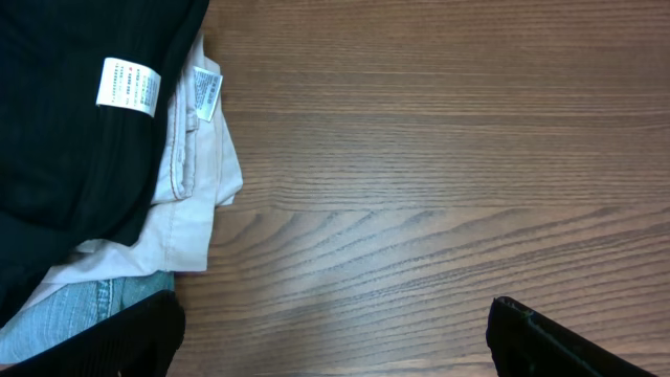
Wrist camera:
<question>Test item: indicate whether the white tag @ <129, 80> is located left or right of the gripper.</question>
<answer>Left</answer>
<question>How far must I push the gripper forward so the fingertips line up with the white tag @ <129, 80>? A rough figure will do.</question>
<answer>12 cm</answer>
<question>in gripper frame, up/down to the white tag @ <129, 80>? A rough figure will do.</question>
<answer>4 cm up</answer>
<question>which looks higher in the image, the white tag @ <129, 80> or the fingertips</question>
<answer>The white tag @ <129, 80></answer>
